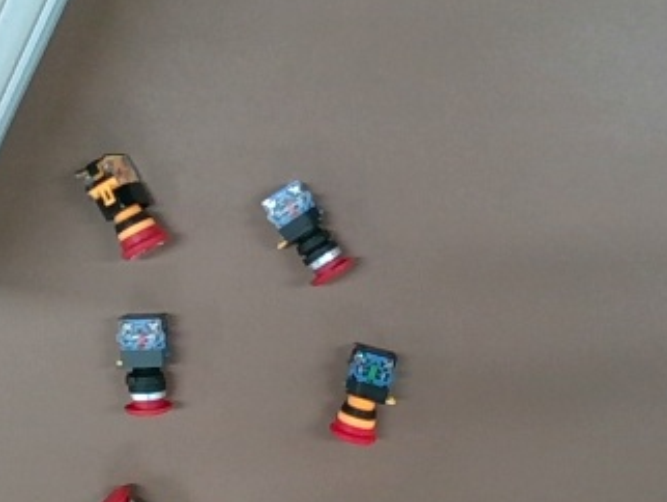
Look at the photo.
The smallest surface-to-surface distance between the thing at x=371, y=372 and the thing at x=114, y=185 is 16.3 centimeters.
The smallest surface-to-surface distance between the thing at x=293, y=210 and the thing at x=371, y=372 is 5.4 centimeters.
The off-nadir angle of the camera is 7 deg.
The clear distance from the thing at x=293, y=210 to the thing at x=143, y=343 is 10.5 centimeters.
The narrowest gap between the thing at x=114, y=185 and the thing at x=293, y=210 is 7.3 centimeters.
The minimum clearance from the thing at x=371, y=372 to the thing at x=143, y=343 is 12.8 centimeters.
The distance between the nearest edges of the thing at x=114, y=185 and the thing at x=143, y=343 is 4.4 centimeters.
